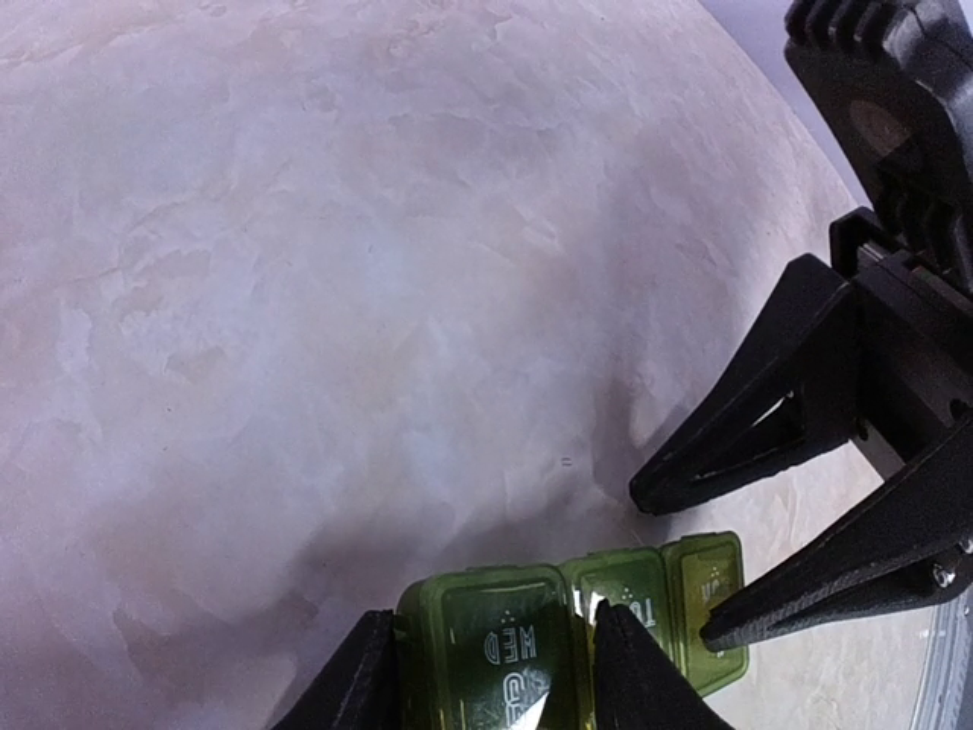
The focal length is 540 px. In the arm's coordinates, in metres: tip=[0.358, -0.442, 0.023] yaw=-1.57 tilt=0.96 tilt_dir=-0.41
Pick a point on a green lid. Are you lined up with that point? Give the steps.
Green lid: pixel (484, 634)
Going straight down, the gripper lands at: (494, 631)
Offset right in the picture ≈ -0.007 m
Offset up in the picture ≈ 0.000 m
Picture right, in the arm's axes = (cos(yaw), sin(yaw)) = (cos(-1.57), sin(-1.57)) = (0.001, -1.000)
Picture up, in the arm's axes = (-sin(yaw), cos(yaw)) = (1.000, 0.001)
Move = offset right × picture right + offset up × picture up = -0.007 × (0.001, -1.000) + 0.000 × (1.000, 0.001) = (0.000, 0.007) m
Target = tip + move = (0.358, -0.442) + (0.000, 0.007) = (0.358, -0.435) m
Length of the move = √(0.000² + 0.007²) = 0.007 m
Lined up (within 0.02 m)? 0.007 < 0.02, so yes
